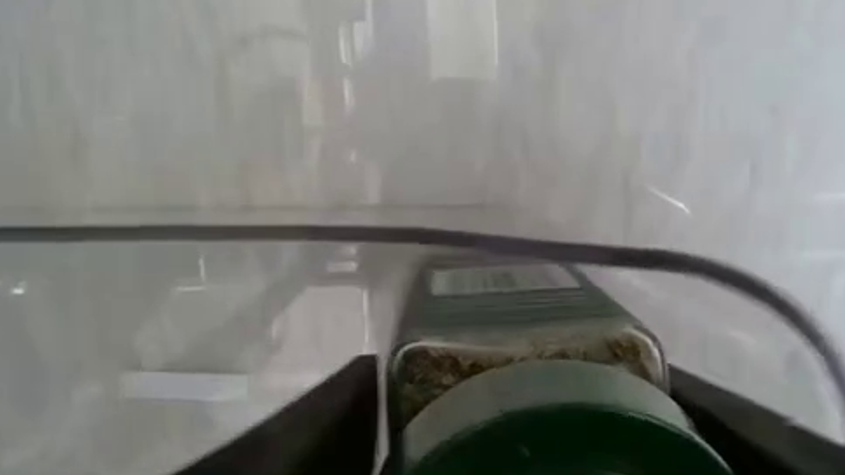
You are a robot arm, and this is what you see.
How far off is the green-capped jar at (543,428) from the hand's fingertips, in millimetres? approx 43 millimetres
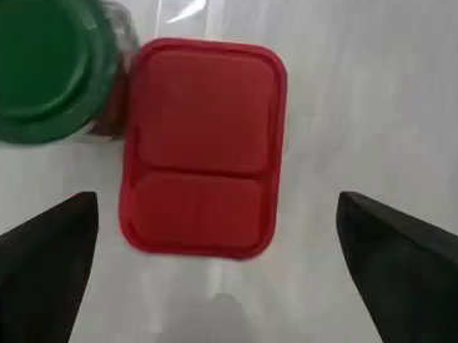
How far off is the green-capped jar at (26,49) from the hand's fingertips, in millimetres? approx 64 millimetres
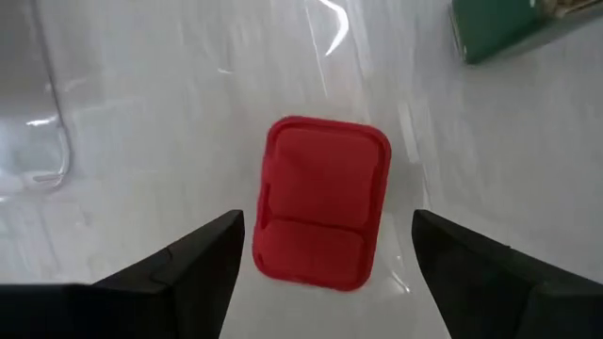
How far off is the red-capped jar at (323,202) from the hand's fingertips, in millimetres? approx 9 millimetres
